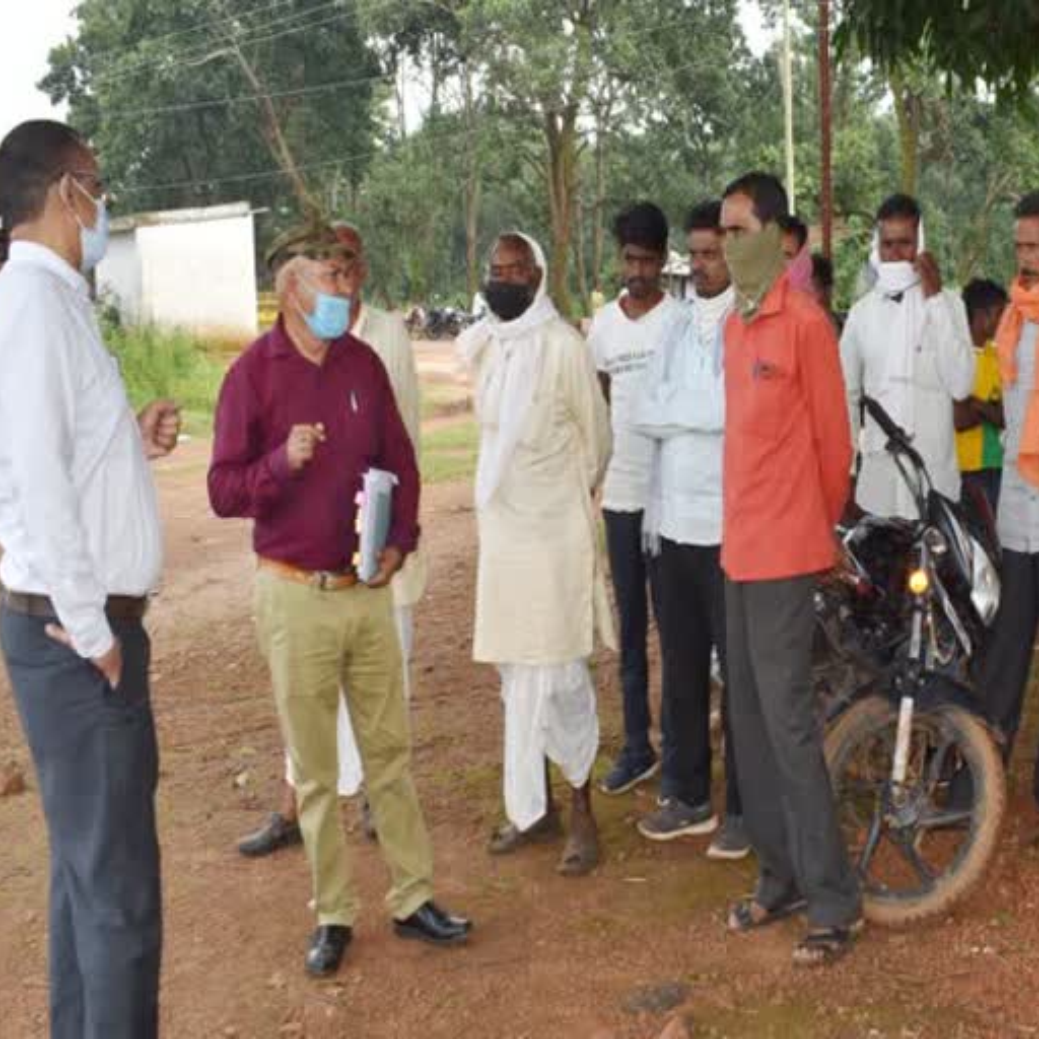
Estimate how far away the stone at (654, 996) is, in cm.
388.5
